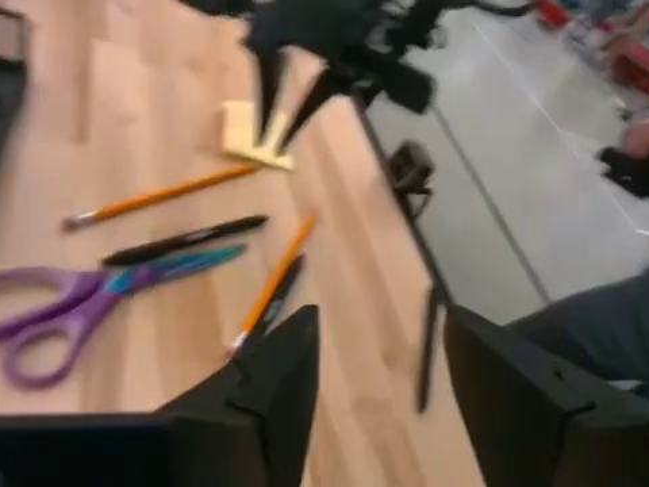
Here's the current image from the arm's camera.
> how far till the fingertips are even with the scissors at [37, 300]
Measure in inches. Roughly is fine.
I'd say 5 inches.
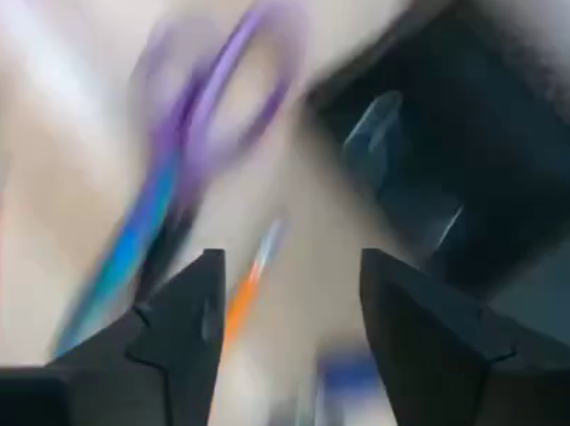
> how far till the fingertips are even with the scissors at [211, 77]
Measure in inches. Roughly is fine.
I'd say 5 inches.
